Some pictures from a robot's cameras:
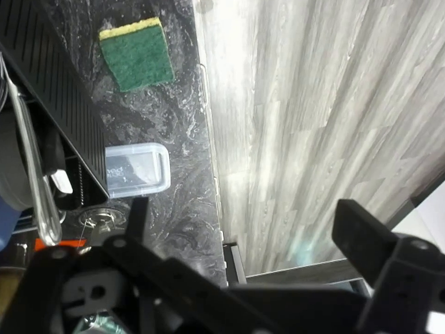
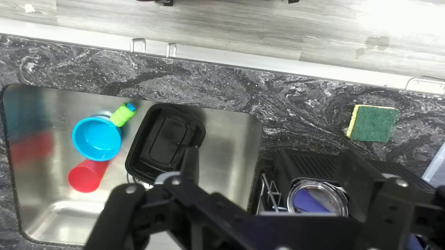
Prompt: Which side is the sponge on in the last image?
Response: Right

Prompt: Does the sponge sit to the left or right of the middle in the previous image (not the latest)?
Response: Left

